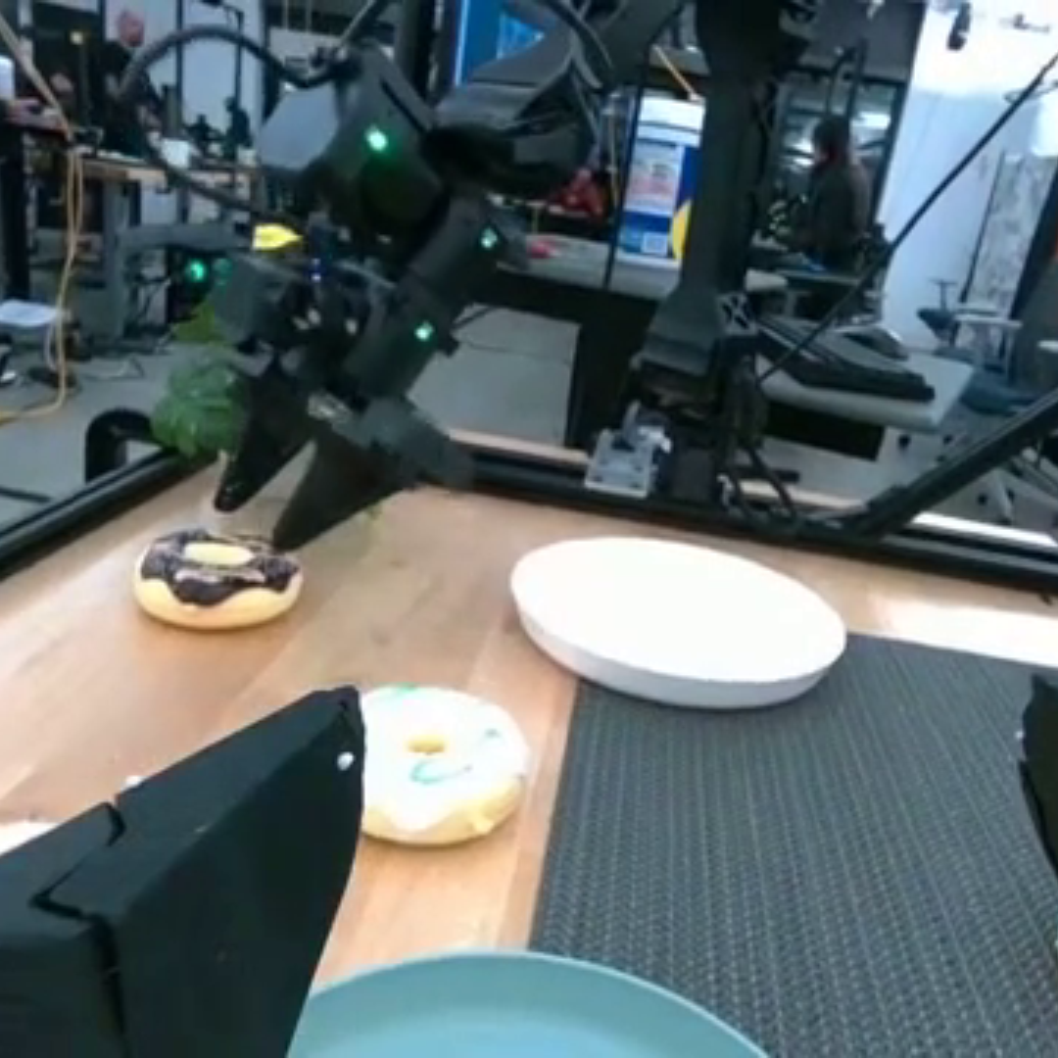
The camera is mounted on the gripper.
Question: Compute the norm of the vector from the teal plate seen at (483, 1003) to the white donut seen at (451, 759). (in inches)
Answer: Straight line: 4.5 inches.

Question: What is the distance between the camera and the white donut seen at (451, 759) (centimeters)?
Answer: That's 38.0 centimeters.

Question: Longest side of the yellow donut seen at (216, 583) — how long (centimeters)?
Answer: I'd guess 8.1 centimeters.

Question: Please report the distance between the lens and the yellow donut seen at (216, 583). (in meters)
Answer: That's 0.483 meters.

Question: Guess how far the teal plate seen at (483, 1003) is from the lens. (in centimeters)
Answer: The camera is 28.1 centimeters from the teal plate seen at (483, 1003).

